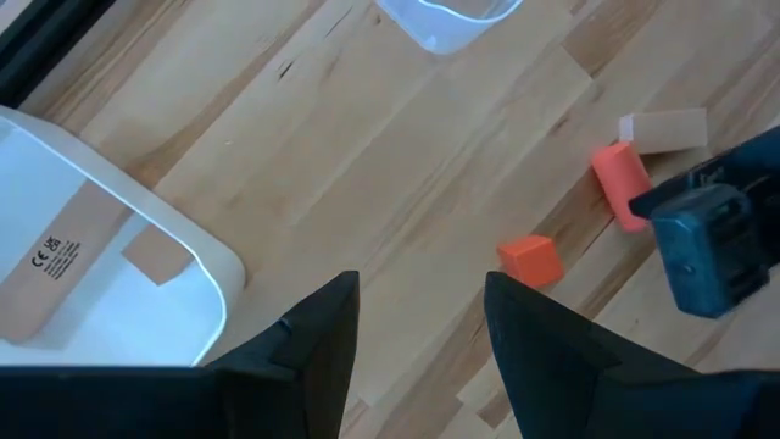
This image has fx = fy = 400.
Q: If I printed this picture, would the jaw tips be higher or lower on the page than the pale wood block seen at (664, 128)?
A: lower
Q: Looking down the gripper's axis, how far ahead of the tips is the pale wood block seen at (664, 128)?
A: 20.1 centimetres
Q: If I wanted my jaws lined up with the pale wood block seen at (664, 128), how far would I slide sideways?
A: right 19.1 centimetres
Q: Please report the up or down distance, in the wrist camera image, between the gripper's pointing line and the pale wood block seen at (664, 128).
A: up 2.2 centimetres
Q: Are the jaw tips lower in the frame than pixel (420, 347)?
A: no
